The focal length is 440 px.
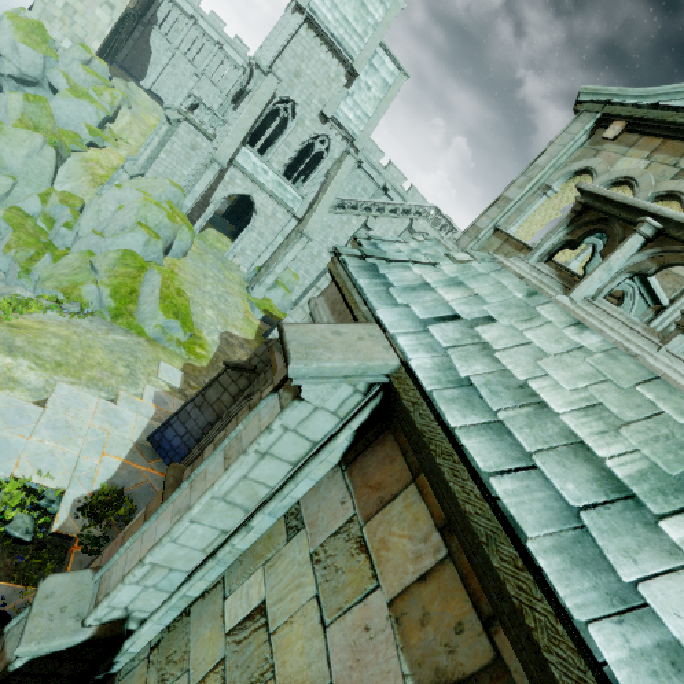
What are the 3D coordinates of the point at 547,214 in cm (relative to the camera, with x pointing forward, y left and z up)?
(987, -469, 289)

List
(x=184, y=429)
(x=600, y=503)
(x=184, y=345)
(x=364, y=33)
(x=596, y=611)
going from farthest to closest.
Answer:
(x=364, y=33) → (x=184, y=345) → (x=184, y=429) → (x=600, y=503) → (x=596, y=611)

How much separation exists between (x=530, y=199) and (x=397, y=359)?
281 inches

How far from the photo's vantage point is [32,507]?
968 centimetres

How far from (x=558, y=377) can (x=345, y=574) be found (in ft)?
7.63

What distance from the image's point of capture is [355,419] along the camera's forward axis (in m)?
4.07

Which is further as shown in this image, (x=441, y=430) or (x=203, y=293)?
(x=203, y=293)

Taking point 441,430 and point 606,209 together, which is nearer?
point 441,430

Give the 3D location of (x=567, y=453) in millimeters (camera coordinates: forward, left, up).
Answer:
(2803, -1468, -727)

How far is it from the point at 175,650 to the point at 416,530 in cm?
328

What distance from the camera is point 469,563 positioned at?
285cm

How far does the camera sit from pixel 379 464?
12.8ft

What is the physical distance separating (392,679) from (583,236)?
454 cm

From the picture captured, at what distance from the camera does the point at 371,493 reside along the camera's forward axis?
379cm

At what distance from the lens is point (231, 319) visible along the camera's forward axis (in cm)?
2528

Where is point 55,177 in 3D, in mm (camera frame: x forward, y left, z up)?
(31837, 20246, 11626)

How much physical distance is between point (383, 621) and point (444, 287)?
10.7ft

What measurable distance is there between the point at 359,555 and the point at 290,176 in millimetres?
39630

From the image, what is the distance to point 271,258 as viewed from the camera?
31462 millimetres

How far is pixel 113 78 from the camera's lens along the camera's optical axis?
1951 inches

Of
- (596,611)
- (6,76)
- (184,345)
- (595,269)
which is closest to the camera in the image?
(596,611)

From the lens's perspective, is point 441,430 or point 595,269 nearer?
point 441,430

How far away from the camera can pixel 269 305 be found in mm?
30364
